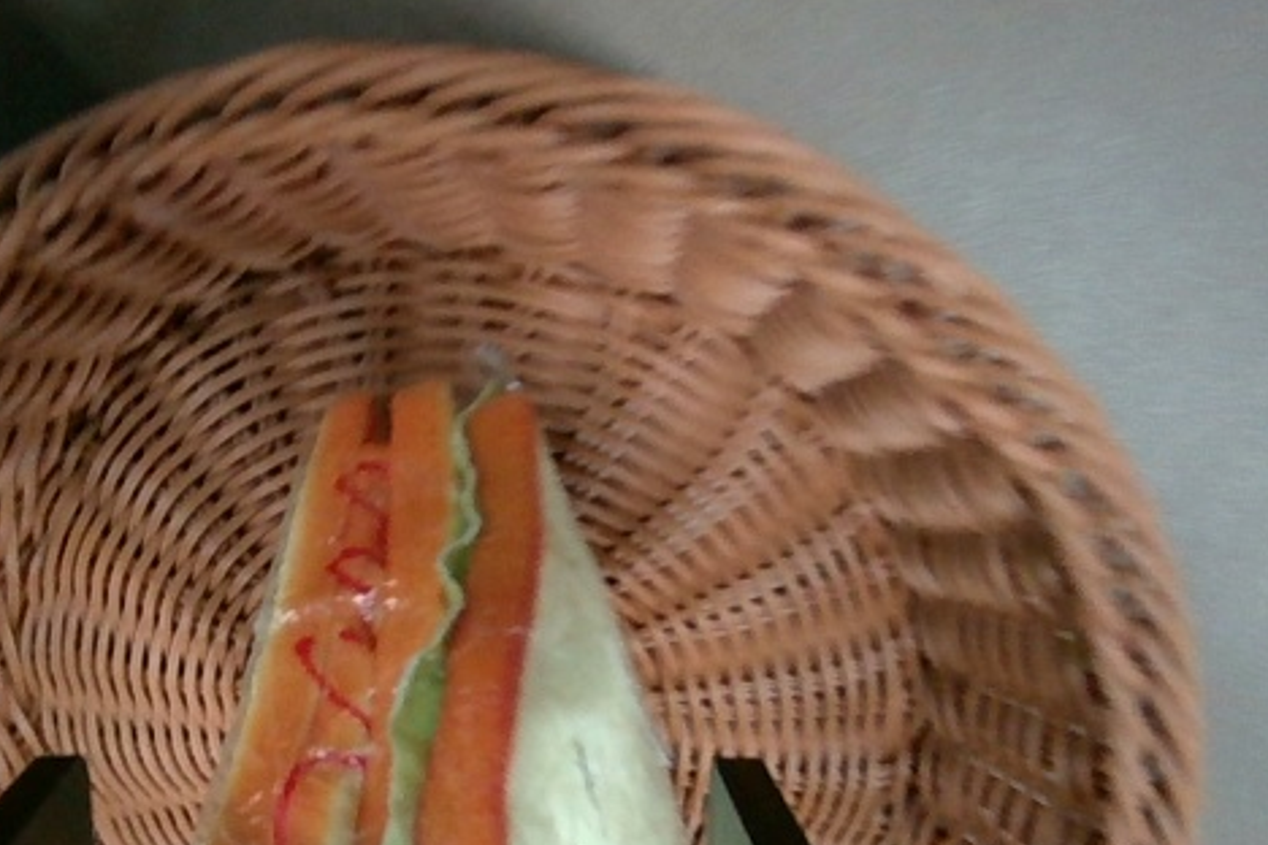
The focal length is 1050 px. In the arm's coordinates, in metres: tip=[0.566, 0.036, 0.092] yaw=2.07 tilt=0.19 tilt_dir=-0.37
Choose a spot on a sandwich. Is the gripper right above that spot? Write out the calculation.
Sandwich: at (429, 727)
Where the gripper would land: (409, 775)
Gap right in the image ≈ 0.006 m
Gap up in the image ≈ 0.015 m
Image right, in the arm's axes = (cos(yaw), sin(yaw)) = (cos(2.07), sin(2.07)) = (-0.479, 0.878)
Image up, in the arm's axes = (-sin(yaw), cos(yaw)) = (-0.878, -0.479)
Move = gap right × image right + gap up × image up = 0.006 × (-0.479, 0.878) + 0.015 × (-0.878, -0.479) = (-0.016, -0.002) m
Target = tip + move = (0.566, 0.036) + (-0.016, -0.002) = (0.550, 0.034) m
Length of the move = √((-0.016)² + (-0.002)²) = 0.016 m
Lined up (within 0.02 m)? 0.016 < 0.02, so yes
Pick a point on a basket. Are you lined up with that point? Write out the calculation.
Basket: at (887, 453)
Where the gripper would land: (409, 775)
Gap right in the image ≈ 0.083 m
Gap up in the image ≈ 0.035 m
Image right, in the arm's axes = (cos(yaw), sin(yaw)) = (cos(2.07), sin(2.07)) = (-0.479, 0.878)
Image up, in the arm's axes = (-sin(yaw), cos(yaw)) = (-0.878, -0.479)
Move = gap right × image right + gap up × image up = 0.083 × (-0.479, 0.878) + 0.035 × (-0.878, -0.479) = (-0.070, 0.056) m
Target = tip + move = (0.566, 0.036) + (-0.070, 0.056) = (0.496, 0.092) m
Length of the move = √((-0.070)² + 0.056²) = 0.090 m
Lined up (within 0.02 m)? 0.090 ≥ 0.02, so no
